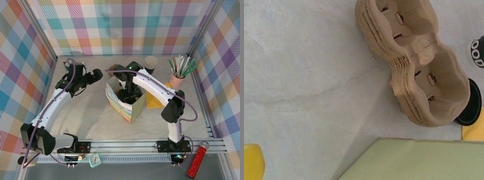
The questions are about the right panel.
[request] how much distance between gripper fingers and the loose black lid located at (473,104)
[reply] roughly 40.6 centimetres
